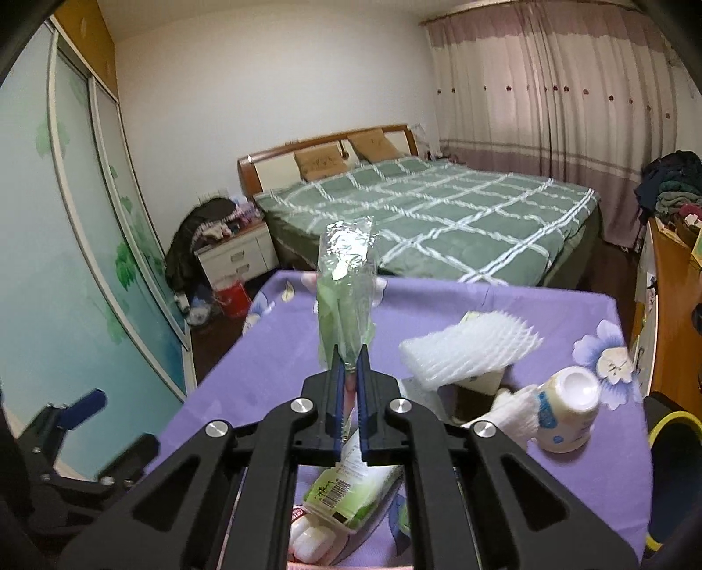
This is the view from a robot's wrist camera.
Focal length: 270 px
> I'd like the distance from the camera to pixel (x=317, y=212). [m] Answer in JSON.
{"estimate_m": 1.579}
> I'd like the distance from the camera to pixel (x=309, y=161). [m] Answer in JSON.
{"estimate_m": 2.137}
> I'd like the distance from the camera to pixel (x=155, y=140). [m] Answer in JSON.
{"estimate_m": 1.536}
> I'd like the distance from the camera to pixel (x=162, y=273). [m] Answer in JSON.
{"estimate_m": 1.685}
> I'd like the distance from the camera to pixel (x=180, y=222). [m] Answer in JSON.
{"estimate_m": 1.911}
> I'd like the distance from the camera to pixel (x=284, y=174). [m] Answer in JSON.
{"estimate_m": 2.156}
